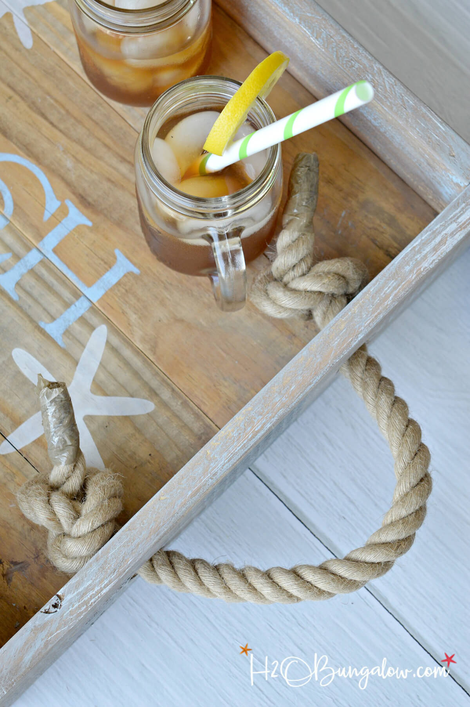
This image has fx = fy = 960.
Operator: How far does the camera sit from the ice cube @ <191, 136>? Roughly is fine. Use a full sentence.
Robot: Judging by eye, the ice cube @ <191, 136> is 54 cm from the camera.
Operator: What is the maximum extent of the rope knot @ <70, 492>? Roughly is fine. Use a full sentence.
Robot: Physically, the rope knot @ <70, 492> is about 10 cm in length.
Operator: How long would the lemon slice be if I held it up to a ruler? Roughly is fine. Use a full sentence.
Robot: Lengthwise, the lemon slice comes in at around 6 cm.
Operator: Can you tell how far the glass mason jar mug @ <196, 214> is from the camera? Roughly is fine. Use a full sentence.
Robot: The estimated depth of the glass mason jar mug @ <196, 214> from the camera is 50 cm.
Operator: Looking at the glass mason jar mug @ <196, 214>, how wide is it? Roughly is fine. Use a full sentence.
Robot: The real-world width of the glass mason jar mug @ <196, 214> is close to 8 cm.
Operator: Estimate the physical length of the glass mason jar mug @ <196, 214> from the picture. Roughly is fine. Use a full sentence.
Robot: Judging from the image, the glass mason jar mug @ <196, 214> is about 13 cm long.
